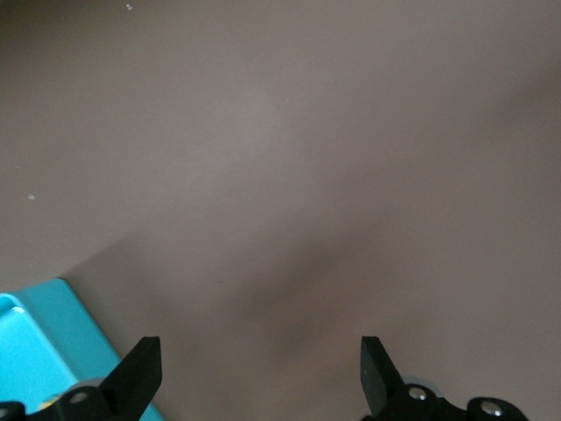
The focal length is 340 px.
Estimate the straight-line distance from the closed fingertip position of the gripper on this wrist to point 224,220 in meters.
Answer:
0.32

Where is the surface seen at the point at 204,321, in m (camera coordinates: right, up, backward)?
(-0.112, -0.152, -0.481)

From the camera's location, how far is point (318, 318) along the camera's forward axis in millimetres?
492

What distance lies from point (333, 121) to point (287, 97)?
0.07m

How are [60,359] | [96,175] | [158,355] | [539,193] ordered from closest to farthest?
1. [158,355]
2. [60,359]
3. [96,175]
4. [539,193]

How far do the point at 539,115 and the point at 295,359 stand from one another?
500 millimetres

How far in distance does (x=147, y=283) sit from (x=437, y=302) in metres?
0.42

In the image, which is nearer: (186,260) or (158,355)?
(158,355)

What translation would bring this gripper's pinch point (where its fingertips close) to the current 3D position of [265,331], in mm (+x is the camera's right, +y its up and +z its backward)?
(-16, -106, -324)

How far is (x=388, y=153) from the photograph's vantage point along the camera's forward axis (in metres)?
0.48

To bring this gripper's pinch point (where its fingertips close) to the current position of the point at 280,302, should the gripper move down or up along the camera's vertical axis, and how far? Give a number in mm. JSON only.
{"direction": "down", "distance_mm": 63}

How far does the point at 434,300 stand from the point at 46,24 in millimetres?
650

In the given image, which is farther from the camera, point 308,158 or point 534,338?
point 534,338

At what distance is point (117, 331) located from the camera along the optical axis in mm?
474

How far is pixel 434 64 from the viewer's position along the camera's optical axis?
18.52 inches

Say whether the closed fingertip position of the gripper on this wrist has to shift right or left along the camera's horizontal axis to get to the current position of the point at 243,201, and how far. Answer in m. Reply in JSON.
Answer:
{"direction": "left", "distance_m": 0.045}

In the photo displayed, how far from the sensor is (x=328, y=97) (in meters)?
0.47

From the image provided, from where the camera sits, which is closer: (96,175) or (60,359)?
(60,359)

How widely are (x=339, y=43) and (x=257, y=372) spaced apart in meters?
0.48

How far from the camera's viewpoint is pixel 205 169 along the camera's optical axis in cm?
46.3

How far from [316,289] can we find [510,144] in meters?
0.35

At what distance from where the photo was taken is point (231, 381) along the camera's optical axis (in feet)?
1.61

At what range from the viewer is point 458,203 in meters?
0.49

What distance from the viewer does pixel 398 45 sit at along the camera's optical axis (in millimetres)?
465

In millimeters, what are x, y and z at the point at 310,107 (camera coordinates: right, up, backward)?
(38, 146, -465)

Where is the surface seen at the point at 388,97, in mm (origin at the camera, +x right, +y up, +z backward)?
(147, 162, -470)

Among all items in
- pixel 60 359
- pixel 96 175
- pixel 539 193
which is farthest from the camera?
pixel 539 193
